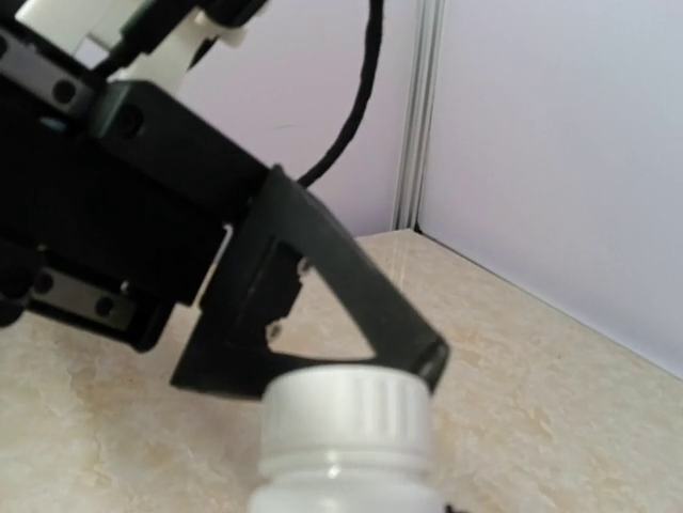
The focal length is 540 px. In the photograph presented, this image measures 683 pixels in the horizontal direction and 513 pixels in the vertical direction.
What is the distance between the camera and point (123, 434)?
435mm

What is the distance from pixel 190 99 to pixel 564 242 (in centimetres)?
54.2

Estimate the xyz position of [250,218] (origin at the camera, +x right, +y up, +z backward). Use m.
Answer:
(-0.024, 0.011, -0.149)

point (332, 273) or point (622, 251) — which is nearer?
point (332, 273)

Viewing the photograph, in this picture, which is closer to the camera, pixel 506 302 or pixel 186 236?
pixel 186 236

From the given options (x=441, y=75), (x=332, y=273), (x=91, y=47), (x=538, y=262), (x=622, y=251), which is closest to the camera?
(x=332, y=273)

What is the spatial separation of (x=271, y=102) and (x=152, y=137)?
0.666 metres

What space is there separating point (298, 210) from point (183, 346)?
0.465 meters

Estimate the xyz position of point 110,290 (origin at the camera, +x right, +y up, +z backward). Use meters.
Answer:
(-0.062, -0.009, -0.142)

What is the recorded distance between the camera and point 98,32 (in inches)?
5.12

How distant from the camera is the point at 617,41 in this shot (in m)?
0.600

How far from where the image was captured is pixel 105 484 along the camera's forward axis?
38.3 cm

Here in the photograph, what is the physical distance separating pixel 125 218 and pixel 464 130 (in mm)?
782

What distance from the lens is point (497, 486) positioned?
41.6cm

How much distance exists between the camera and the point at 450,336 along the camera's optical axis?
62.6cm

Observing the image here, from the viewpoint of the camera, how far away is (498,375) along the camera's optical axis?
1.834 ft

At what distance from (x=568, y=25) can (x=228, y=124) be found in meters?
0.478

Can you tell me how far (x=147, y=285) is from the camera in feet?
0.471

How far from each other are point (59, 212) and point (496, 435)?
0.447 m

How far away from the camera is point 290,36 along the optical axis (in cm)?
73.4

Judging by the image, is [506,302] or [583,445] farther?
[506,302]

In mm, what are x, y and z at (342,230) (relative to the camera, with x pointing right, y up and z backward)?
(2, 7, -137)

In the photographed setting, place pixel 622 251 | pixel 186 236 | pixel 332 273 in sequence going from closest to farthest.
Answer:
pixel 332 273
pixel 186 236
pixel 622 251
